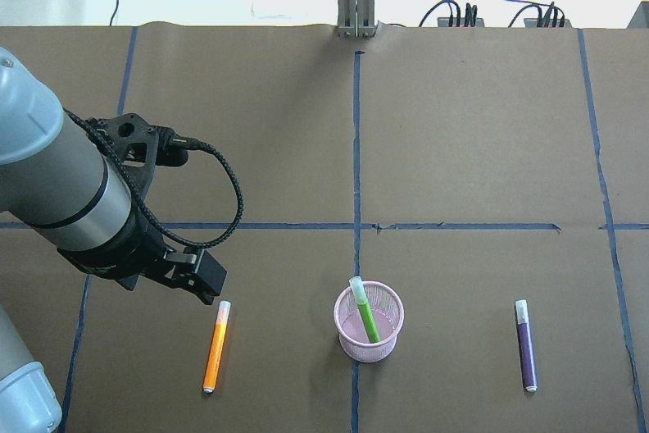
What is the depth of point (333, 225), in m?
0.898
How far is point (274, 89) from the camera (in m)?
0.989
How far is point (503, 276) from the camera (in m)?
0.867
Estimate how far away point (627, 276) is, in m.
0.868
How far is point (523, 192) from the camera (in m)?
0.927
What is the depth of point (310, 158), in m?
0.941
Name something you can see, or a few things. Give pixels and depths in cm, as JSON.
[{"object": "green highlighter pen", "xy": [356, 285], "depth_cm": 75.2}, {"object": "aluminium frame post", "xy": [356, 18], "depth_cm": 99.2}, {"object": "orange highlighter pen", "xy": [223, 312], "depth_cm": 84.1}, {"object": "purple highlighter pen", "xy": [527, 351], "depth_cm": 81.8}]
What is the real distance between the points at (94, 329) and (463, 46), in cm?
77.7
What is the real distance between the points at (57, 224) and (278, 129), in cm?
60.1
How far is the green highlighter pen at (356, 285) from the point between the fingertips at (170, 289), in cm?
23.7
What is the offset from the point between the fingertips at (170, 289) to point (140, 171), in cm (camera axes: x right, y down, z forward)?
2.6, -9.6, -14.7
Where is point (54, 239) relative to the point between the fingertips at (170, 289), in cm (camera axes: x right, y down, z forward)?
-2.1, -3.6, -19.2
